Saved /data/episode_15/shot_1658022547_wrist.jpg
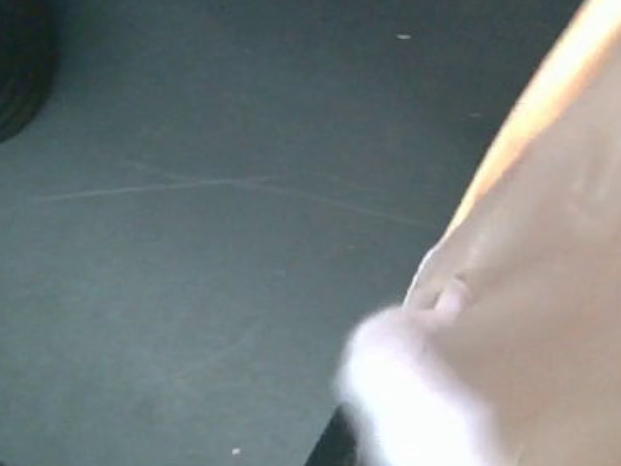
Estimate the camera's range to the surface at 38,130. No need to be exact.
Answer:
12 inches
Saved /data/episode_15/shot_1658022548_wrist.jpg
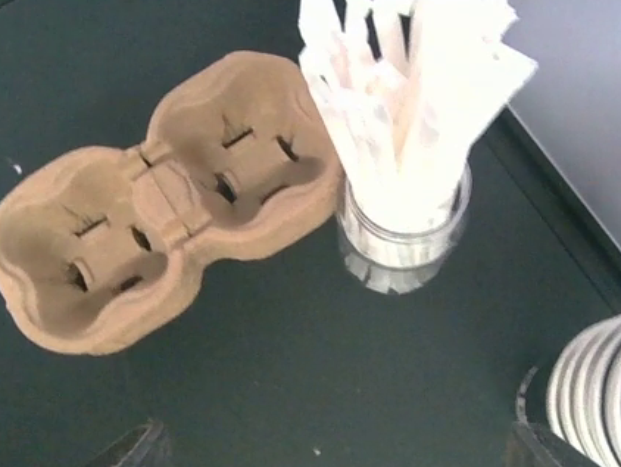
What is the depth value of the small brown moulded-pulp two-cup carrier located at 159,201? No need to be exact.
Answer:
13 inches
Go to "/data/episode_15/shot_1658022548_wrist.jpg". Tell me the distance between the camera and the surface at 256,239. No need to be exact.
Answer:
13 inches
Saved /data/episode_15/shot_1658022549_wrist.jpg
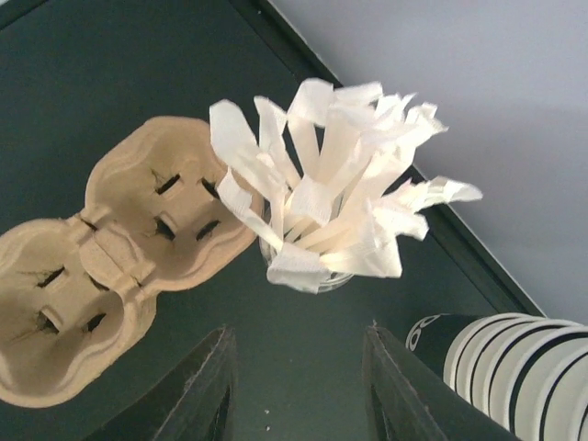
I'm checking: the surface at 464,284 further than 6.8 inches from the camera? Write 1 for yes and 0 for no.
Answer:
1
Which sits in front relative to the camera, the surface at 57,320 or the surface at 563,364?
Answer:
The surface at 563,364
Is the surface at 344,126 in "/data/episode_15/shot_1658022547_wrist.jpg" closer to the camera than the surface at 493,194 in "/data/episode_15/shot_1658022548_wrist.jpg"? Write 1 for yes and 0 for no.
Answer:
1
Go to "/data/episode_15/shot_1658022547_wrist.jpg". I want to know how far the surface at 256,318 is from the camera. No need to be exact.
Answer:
12 inches
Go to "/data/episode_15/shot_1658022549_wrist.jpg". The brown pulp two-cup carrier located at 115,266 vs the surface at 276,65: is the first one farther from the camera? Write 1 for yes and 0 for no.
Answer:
0
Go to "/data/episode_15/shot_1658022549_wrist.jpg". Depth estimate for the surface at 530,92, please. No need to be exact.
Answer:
9 inches
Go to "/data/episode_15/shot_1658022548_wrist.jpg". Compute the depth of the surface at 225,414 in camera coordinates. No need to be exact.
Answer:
15 inches
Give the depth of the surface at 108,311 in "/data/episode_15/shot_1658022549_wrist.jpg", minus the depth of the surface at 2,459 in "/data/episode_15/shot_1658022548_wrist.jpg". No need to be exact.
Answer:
-5 inches
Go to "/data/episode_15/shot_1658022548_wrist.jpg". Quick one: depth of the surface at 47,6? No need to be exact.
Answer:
19 inches
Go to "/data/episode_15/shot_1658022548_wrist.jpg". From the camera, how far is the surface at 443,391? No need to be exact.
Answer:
15 inches
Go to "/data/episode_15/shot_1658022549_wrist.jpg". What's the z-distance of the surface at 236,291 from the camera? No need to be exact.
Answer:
13 inches
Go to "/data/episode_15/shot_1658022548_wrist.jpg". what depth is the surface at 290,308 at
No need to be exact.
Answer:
16 inches
